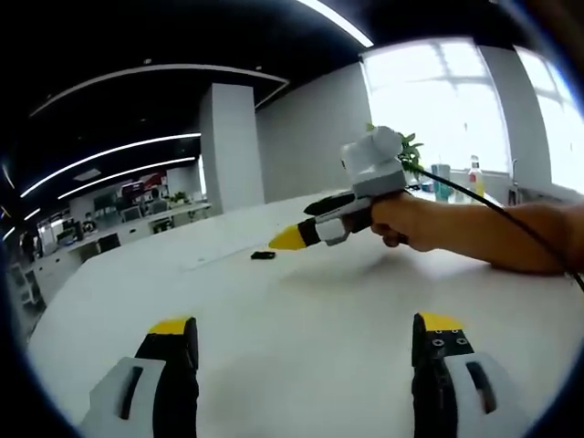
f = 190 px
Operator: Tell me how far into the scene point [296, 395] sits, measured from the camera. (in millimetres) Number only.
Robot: 91
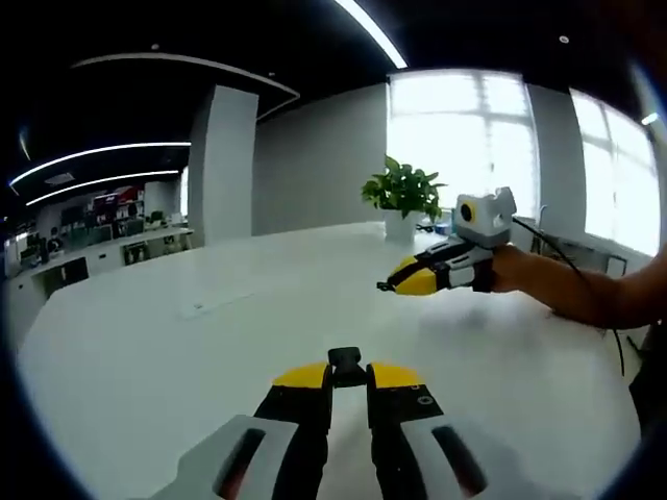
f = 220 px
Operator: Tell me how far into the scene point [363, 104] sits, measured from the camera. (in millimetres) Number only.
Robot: 2031
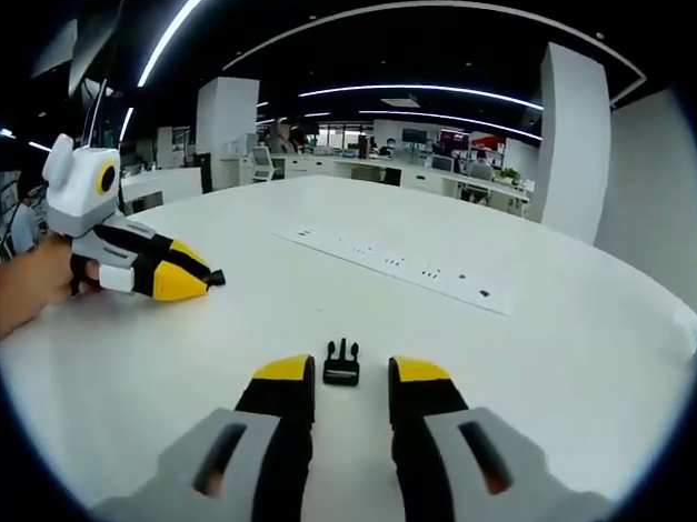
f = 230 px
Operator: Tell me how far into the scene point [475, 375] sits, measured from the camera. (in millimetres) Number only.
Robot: 115
